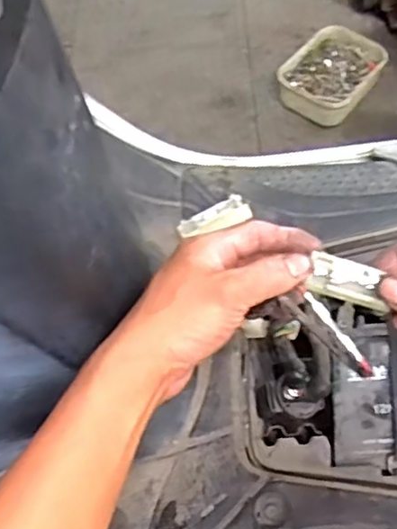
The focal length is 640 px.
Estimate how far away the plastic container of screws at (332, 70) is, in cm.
105.9
